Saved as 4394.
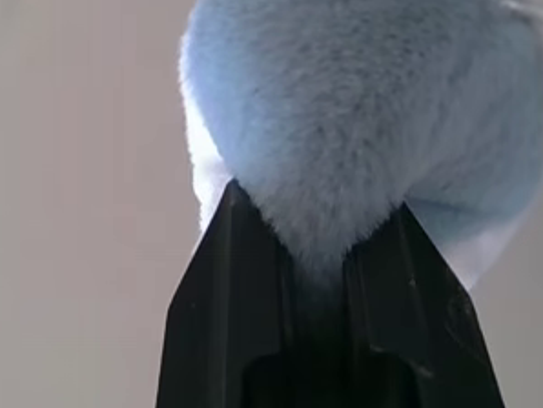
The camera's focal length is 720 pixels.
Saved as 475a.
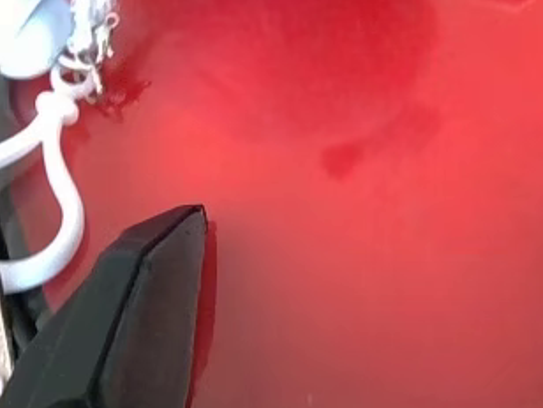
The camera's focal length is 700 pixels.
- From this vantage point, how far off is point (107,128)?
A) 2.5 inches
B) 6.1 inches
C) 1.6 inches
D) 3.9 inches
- B) 6.1 inches
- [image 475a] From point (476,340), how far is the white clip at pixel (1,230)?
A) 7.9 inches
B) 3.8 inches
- B) 3.8 inches
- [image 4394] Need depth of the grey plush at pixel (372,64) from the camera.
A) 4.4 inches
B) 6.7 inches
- A) 4.4 inches
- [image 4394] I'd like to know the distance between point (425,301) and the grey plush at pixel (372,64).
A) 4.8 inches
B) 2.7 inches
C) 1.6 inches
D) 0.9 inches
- C) 1.6 inches
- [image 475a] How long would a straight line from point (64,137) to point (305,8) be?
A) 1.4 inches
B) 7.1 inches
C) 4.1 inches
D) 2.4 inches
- D) 2.4 inches
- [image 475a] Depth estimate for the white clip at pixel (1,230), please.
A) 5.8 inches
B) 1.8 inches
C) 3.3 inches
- A) 5.8 inches
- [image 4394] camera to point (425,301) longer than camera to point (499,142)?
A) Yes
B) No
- B) No
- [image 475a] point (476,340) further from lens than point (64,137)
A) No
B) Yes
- A) No
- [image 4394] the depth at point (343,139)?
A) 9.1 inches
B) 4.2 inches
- B) 4.2 inches
